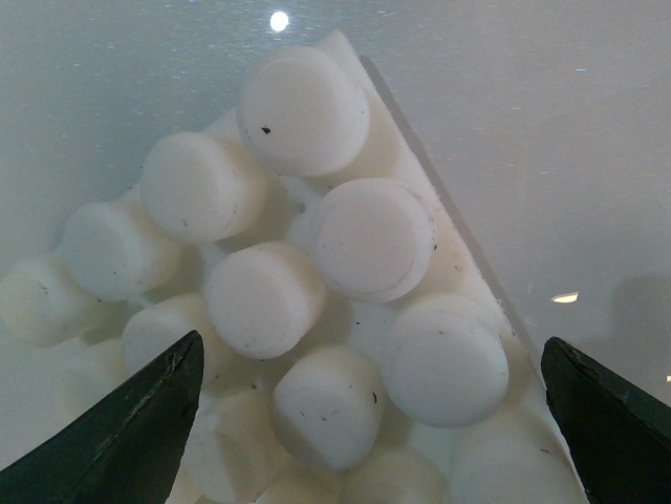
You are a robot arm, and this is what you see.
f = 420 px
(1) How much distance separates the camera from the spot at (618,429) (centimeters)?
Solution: 7.6
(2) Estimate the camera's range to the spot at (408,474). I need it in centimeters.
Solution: 10.6
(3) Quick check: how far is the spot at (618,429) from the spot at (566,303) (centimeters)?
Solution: 3.9
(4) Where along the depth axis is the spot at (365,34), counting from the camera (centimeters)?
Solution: 11.0
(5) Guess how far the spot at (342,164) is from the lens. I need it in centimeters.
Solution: 9.2
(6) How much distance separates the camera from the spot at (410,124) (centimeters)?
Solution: 11.1
